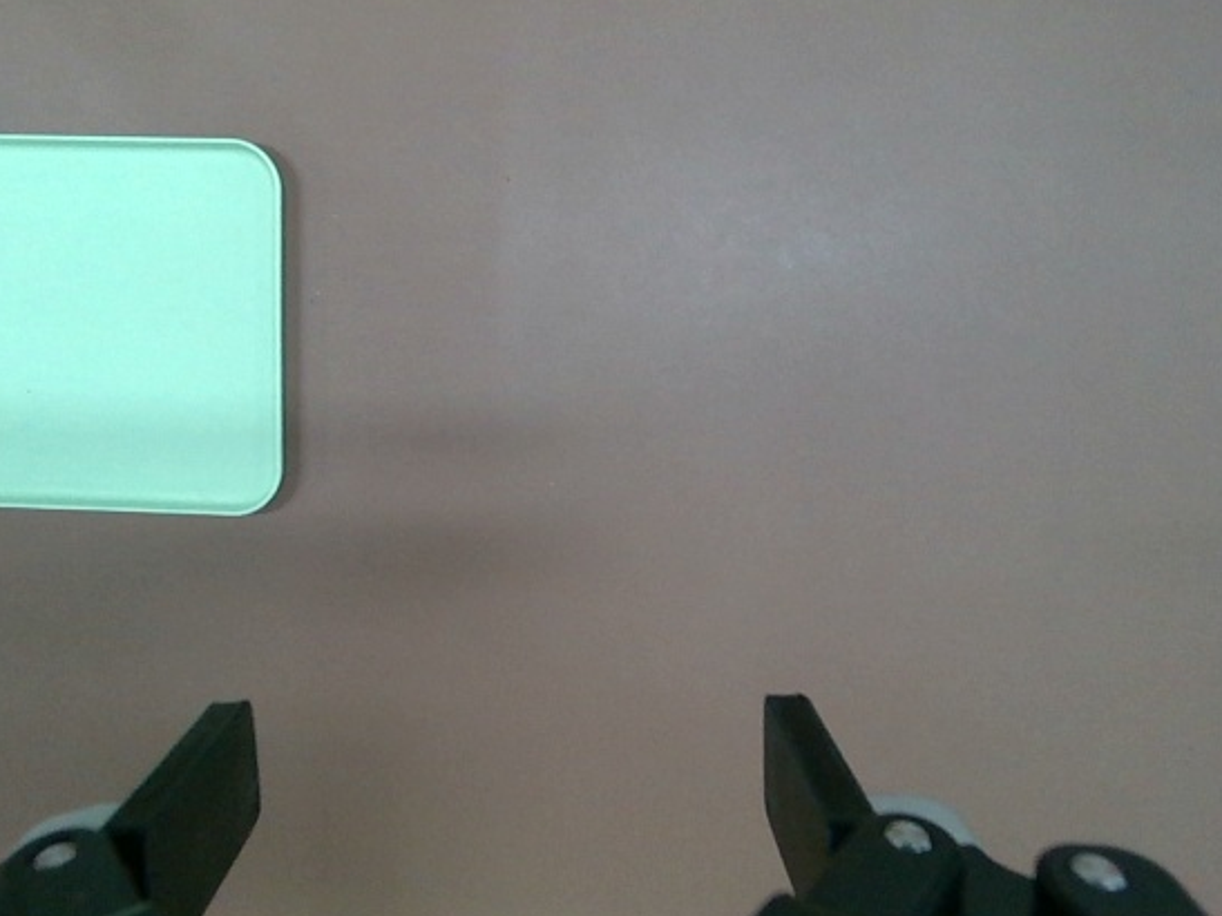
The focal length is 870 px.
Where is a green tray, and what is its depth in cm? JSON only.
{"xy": [63, 298], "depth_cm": 61.8}
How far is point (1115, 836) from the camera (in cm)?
62.7
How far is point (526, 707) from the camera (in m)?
0.637
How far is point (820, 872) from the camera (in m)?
0.114
